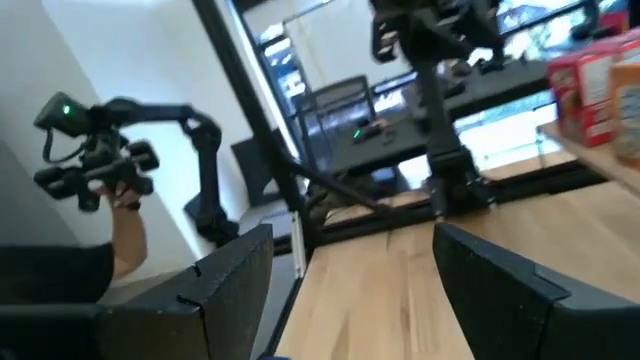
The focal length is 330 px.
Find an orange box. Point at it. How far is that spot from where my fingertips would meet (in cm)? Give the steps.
Where the fingertips would meet: pixel (358, 235), depth ≈ 10.9 cm
Orange box: pixel (625, 70), depth ≈ 34.7 cm
Ahead = object depth - fingertip depth = 34.7 - 10.9 = 23.8 cm
Right of the fingertips ≈ 31.1 cm
Down from the fingertips ≈ -13.7 cm
Straight-line distance = sqrt(ahead^2 + right^2 + down^2) = sqrt(23.8^2 + 31.1^2 + (-13.7)^2) = 41.5 cm
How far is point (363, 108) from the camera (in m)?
1.73
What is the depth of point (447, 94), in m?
1.07
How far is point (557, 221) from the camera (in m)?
0.56
